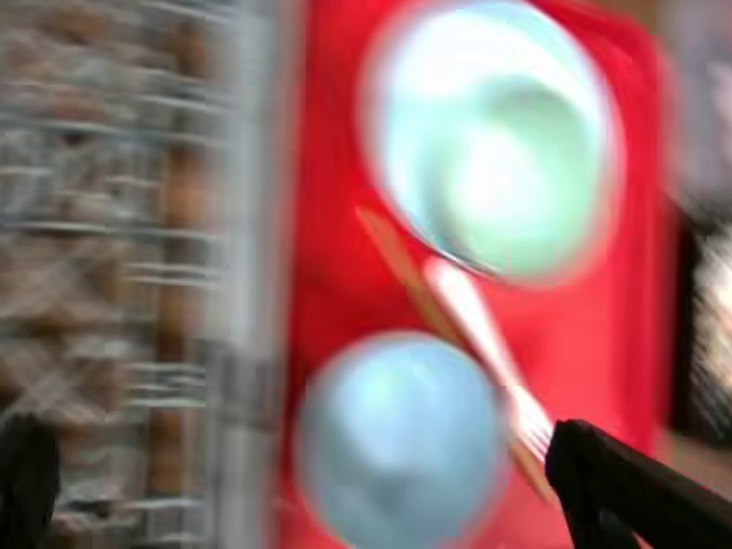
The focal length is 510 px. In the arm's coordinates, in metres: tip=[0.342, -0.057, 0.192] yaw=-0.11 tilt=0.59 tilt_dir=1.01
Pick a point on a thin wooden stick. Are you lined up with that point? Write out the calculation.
Thin wooden stick: pixel (380, 229)
Spot straight below the gripper: (205, 350)
Gap right in the picture: about 0.107 m
Gap up in the picture: about 0.074 m
Picture right, in the arm's axes = (cos(yaw), sin(yaw)) = (cos(-0.11), sin(-0.11)) = (0.994, -0.110)
Picture up, in the arm's axes = (-sin(yaw), cos(yaw)) = (0.110, 0.994)
Move = gap right * picture right + gap up * picture up = 0.107 * (0.994, -0.110) + 0.074 * (0.110, 0.994) = (0.114, 0.062) m
New position = tip + move = (0.342, -0.057) + (0.114, 0.062) = (0.456, 0.005) m
Length of the move = sqrt(0.114^2 + 0.062^2) = 0.130 m
Lined up (within 0.02 m)? 0.130 >= 0.02, so no
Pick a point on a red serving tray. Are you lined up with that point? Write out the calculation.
Red serving tray: pixel (585, 328)
Spot straight below the gripper: (205, 350)
Gap right in the picture: about 0.274 m
Gap up in the picture: about 0.011 m
Picture right, in the arm's axes = (cos(yaw), sin(yaw)) = (cos(-0.11), sin(-0.11)) = (0.994, -0.110)
Picture up, in the arm's axes = (-sin(yaw), cos(yaw)) = (0.110, 0.994)
Move = gap right * picture right + gap up * picture up = 0.274 * (0.994, -0.110) + 0.011 * (0.110, 0.994) = (0.274, -0.019) m
New position = tip + move = (0.342, -0.057) + (0.274, -0.019) = (0.616, -0.076) m
Length of the move = sqrt(0.274^2 + (-0.019)^2) = 0.275 m
Lined up (within 0.02 m)? 0.275 >= 0.02, so no
